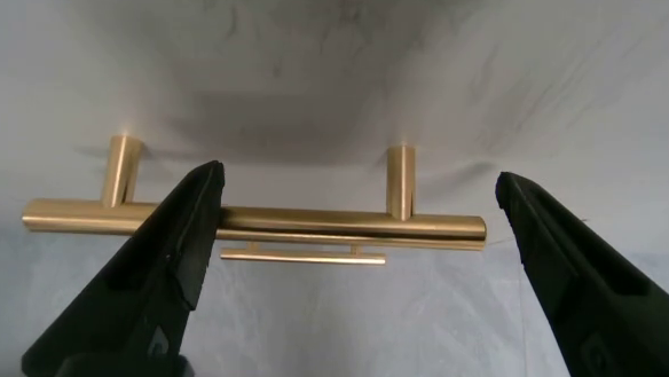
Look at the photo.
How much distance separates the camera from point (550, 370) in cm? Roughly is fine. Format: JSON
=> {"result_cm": 53}
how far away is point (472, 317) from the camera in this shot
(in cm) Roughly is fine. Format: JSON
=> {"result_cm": 53}
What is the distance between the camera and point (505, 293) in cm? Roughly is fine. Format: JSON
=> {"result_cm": 53}
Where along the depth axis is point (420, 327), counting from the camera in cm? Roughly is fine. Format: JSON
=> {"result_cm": 53}
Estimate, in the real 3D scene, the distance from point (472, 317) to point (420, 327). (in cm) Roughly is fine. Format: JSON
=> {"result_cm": 8}
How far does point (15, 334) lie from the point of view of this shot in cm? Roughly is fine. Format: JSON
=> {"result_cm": 56}
